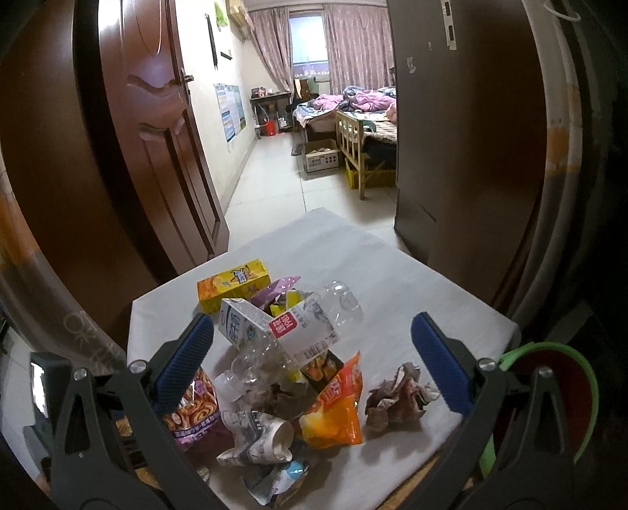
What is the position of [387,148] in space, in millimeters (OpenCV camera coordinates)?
(443, -579, 1296)

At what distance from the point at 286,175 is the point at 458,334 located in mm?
1984

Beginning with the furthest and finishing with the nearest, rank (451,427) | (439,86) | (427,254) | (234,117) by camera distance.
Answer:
(234,117), (427,254), (439,86), (451,427)

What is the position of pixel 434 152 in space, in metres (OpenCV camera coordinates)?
(0.403, -0.311, 0.681)

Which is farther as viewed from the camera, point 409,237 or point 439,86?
point 409,237

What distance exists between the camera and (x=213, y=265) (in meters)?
0.482

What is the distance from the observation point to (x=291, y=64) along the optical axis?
3.285 m

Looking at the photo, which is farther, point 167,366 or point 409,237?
point 409,237

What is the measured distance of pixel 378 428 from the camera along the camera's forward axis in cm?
19.9

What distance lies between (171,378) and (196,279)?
42.9 cm

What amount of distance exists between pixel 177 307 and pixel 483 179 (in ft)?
2.015

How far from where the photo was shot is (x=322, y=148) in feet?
6.514

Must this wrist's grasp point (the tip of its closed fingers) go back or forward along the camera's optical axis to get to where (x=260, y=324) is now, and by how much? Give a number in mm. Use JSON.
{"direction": "forward", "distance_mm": 123}

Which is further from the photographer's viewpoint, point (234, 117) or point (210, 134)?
point (234, 117)

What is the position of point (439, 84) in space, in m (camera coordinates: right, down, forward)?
(0.374, -0.477, 0.518)

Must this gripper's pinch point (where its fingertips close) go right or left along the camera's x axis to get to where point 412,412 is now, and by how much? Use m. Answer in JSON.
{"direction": "right", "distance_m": 0.105}

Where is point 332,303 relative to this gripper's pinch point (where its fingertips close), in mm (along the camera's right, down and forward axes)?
(17, 15, 87)

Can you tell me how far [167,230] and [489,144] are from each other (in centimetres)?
77.3

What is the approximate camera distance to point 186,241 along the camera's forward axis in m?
0.728

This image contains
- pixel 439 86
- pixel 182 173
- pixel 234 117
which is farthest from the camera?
pixel 234 117

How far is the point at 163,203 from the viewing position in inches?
23.52

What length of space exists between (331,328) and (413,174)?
2.805 feet

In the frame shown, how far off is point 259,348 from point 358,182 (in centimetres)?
157.4

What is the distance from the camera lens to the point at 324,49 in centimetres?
318.2

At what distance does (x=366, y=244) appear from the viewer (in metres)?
0.479

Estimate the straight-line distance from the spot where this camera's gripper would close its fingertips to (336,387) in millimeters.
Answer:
114

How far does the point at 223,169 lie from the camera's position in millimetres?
1743
